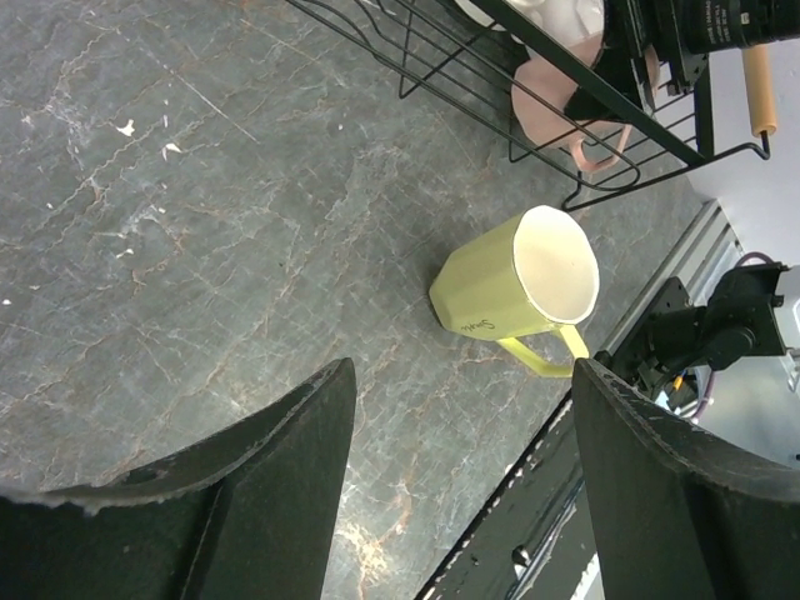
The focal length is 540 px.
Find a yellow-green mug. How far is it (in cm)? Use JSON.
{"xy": [515, 286], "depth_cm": 34.0}
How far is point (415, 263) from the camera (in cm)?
42.9
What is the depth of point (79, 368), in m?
0.279
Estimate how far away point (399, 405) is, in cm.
39.2
